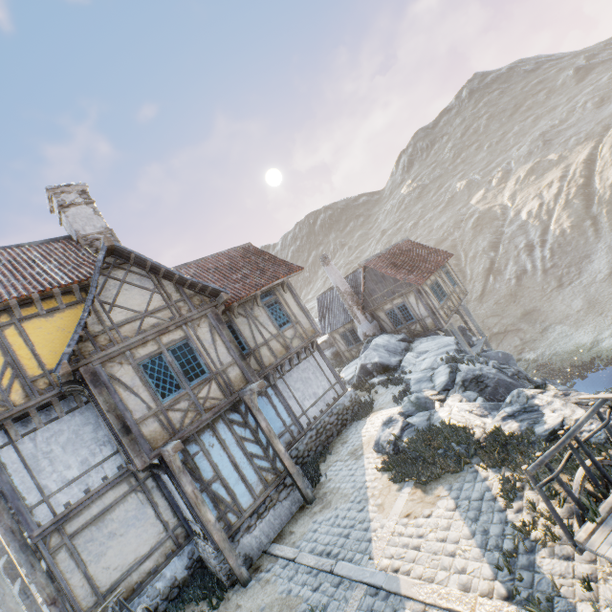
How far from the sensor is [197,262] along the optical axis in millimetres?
14391

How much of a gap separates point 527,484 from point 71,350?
10230 mm

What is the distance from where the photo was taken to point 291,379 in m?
13.1

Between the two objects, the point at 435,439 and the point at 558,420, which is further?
the point at 435,439

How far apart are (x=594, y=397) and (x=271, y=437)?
7.87 m

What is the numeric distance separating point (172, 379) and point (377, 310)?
14945mm

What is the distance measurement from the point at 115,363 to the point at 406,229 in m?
76.8

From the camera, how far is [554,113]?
211 feet

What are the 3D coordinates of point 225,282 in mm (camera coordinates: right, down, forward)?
(-3468, -1005, 13133)

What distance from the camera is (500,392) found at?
998 centimetres

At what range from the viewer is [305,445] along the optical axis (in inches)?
477

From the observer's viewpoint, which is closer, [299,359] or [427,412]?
[427,412]

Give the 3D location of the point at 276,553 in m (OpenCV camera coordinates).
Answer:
(-0.78, 6.63, 8.20)

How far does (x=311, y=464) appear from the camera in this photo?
452 inches

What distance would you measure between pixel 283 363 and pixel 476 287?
125 feet

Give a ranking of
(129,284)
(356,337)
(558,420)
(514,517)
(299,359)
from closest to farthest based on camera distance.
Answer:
1. (514,517)
2. (558,420)
3. (129,284)
4. (299,359)
5. (356,337)

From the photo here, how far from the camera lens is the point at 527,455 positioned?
621 cm

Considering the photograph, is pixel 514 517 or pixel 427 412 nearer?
pixel 514 517

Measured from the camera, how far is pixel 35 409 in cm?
843

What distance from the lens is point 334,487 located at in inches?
379

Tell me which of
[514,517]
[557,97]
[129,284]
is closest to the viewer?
[514,517]

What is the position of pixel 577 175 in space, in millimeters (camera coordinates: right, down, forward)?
(35770, -17222, 40375)

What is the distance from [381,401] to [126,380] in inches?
400
